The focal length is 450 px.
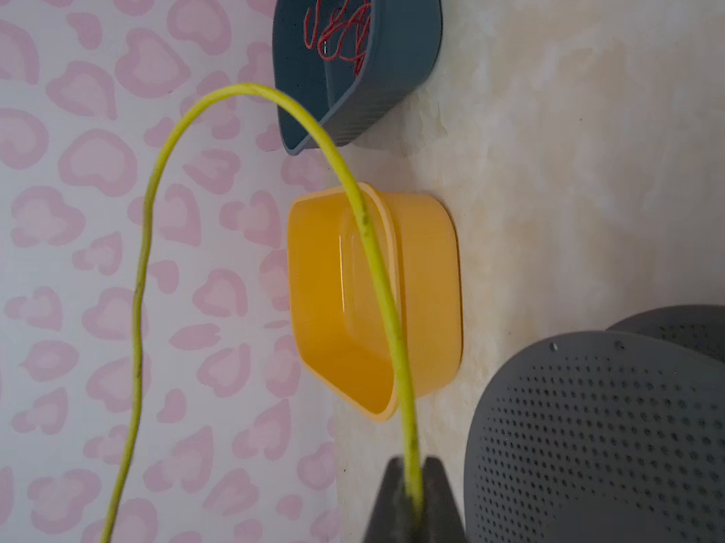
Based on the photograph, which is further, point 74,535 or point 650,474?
point 74,535

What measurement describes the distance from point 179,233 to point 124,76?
176mm

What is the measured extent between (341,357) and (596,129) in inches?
13.10

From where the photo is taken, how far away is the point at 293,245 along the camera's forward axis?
508mm

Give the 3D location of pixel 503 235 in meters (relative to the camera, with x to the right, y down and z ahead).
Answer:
(0.093, -0.022, 0.288)

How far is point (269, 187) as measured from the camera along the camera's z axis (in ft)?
1.981

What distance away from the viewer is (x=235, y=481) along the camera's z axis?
24.37 inches

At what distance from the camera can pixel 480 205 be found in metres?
0.306

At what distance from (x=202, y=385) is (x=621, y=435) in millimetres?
527

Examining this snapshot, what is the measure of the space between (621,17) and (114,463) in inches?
24.63

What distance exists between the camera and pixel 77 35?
0.511 metres

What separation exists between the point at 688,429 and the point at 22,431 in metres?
0.608

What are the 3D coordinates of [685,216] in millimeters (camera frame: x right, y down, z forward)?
(140, -22, 182)

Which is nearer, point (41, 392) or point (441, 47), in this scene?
point (441, 47)

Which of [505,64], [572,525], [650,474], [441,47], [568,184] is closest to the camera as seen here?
[650,474]

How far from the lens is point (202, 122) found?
0.567 m

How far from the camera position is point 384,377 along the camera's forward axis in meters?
0.407

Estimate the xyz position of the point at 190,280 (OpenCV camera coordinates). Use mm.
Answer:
(-203, 7, 578)

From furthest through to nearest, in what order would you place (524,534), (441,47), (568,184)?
(441,47) > (568,184) > (524,534)

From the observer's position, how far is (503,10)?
0.868 feet

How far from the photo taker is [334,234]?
20.33 inches

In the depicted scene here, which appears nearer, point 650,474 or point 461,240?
point 650,474

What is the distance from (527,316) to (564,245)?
5.2 centimetres
